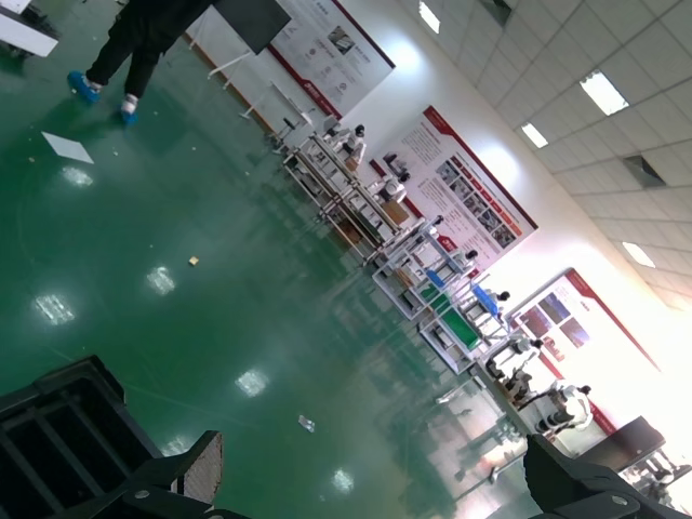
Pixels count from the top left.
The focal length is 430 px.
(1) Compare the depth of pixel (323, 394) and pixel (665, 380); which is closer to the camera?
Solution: Pixel (323, 394).
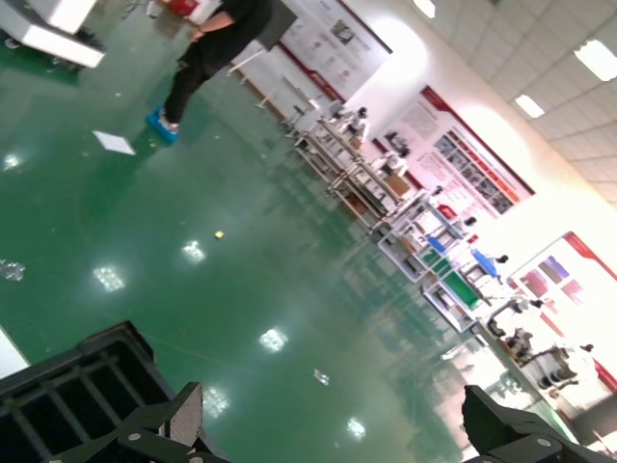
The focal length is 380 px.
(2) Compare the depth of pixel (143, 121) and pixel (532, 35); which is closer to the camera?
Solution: Pixel (143, 121).
